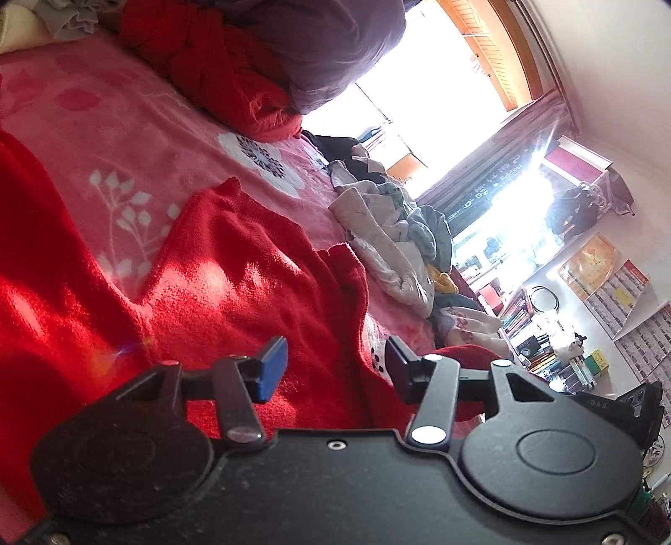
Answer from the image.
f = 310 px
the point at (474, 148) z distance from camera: 85.1 inches
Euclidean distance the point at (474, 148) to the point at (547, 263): 41.2 inches
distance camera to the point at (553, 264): 71.7 inches
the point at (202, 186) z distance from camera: 11.2 inches
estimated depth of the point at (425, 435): 2.4 inches
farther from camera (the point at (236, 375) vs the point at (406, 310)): the point at (406, 310)
